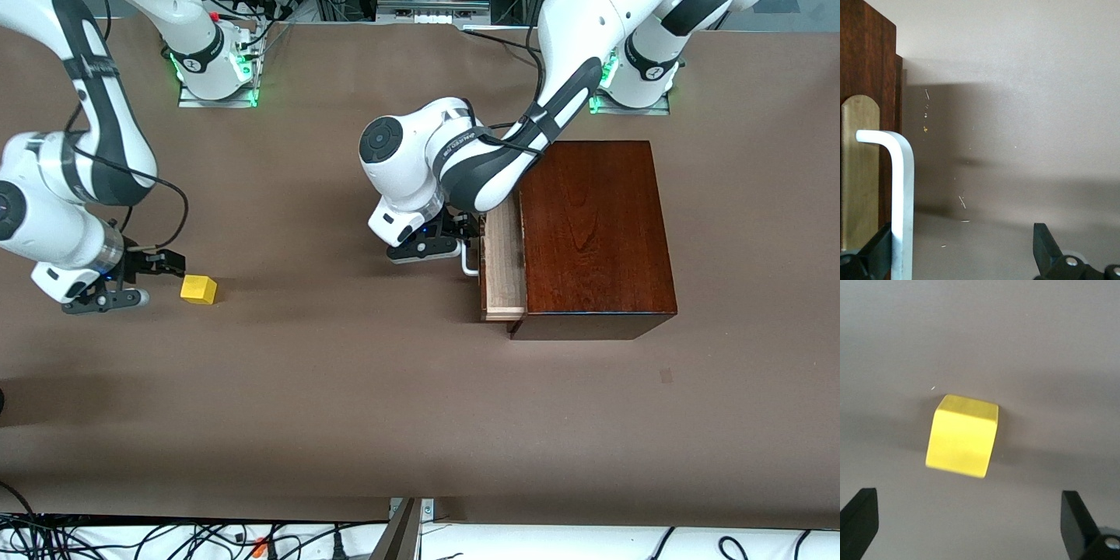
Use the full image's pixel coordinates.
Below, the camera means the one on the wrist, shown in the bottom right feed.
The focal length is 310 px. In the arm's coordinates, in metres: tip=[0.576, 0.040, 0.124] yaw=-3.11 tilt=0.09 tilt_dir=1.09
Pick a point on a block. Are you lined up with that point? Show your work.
Block: at (962, 437)
Going straight down, the gripper lands at: (982, 442)
Gap right in the picture ≈ -0.015 m
Gap up in the picture ≈ 0.004 m
Picture right, in the arm's axes = (cos(yaw), sin(yaw)) = (cos(-3.11), sin(-3.11)) = (-1.000, -0.032)
Picture up, in the arm's axes = (-sin(yaw), cos(yaw)) = (0.032, -1.000)
Move = gap right · picture right + gap up · picture up = -0.015 · (-1.000, -0.032) + 0.004 · (0.032, -1.000) = (0.015, -0.004) m
Target = tip + move = (0.576, 0.040) + (0.015, -0.004) = (0.591, 0.036) m
Distance to move = √(0.015² + (-0.004)²) = 0.016 m
Lined up (within 0.02 m)? 0.016 < 0.02, so yes
